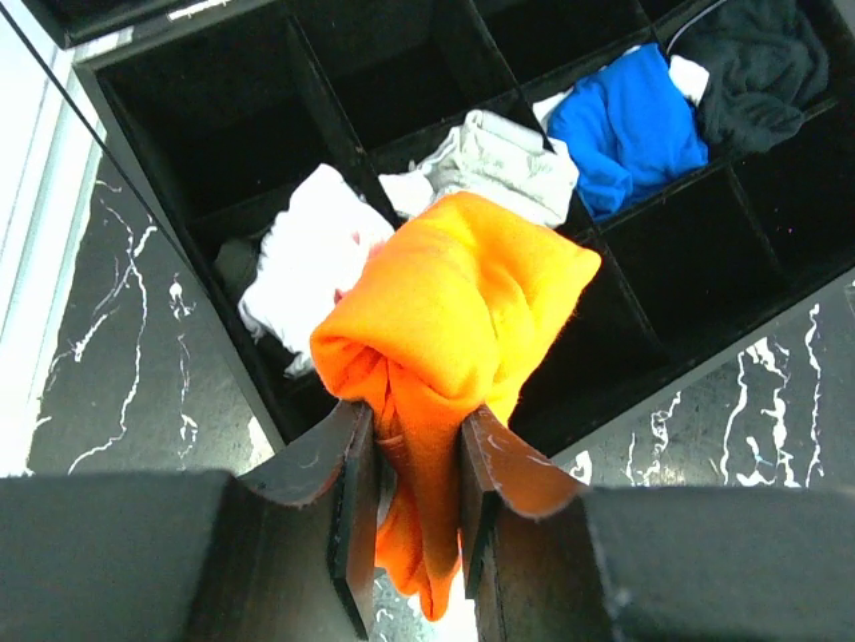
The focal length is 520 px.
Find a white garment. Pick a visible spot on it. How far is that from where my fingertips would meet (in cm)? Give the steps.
Where the fingertips would meet: pixel (422, 393), depth ≈ 14.9 cm
White garment: pixel (318, 241), depth ≈ 23.5 cm
Forward = object depth − fingertip depth = 23.5 − 14.9 = 8.6 cm
Right of the fingertips ≈ -4.8 cm
Down from the fingertips ≈ -5.7 cm
Straight-line distance = √(forward² + right² + down²) = √(8.6² + (-4.8)² + (-5.7)²) = 11.4 cm
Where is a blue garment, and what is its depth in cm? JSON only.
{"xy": [624, 121], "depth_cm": 26.0}
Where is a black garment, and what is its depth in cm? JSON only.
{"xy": [762, 52], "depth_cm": 27.2}
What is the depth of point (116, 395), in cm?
26.7
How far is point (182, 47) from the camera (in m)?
0.221
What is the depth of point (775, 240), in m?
0.319
